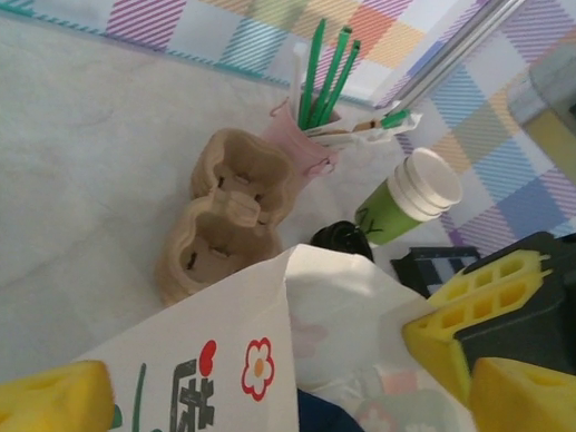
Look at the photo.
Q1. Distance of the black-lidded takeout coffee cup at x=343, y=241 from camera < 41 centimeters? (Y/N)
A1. N

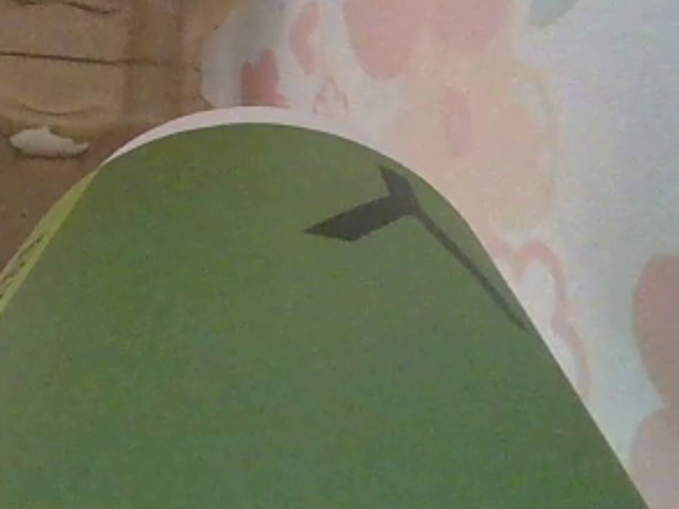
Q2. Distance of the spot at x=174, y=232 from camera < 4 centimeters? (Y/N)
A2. N

